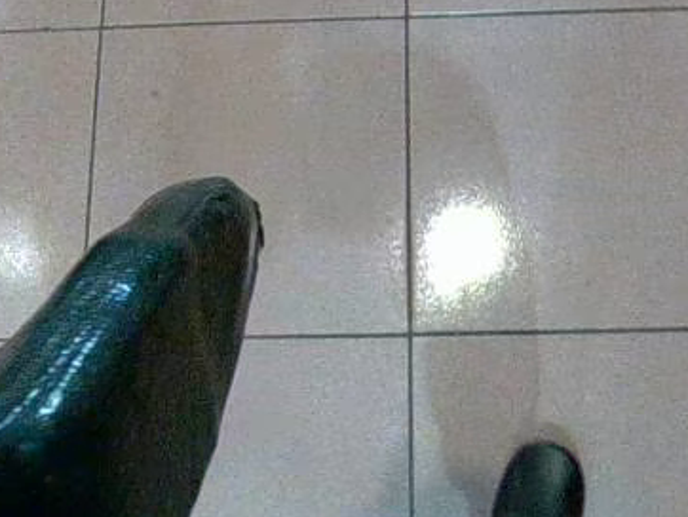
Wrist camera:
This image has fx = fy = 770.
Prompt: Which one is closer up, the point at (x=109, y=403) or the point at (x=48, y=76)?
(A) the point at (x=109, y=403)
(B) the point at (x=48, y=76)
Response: (A)

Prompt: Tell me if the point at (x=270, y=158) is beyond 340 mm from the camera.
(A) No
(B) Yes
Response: (B)

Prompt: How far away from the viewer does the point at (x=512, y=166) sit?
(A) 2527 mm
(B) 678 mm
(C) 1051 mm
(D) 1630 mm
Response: (B)

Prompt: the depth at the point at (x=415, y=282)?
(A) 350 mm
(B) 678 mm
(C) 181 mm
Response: (B)

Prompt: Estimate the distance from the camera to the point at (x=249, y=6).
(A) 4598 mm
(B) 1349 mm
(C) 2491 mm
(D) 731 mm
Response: (D)

